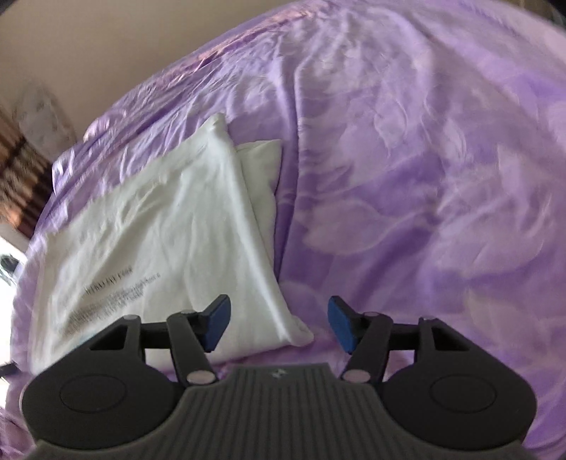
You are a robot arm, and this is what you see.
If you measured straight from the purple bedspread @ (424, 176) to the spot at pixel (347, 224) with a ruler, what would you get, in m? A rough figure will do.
0.08m
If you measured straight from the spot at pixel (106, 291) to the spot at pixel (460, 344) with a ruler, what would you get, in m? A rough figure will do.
0.36m
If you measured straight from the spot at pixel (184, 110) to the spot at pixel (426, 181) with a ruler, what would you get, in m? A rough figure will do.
0.46m
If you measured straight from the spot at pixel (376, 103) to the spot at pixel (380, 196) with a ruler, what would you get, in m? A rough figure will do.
0.13m
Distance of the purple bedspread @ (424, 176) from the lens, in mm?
196mm
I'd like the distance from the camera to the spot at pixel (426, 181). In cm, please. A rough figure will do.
19cm
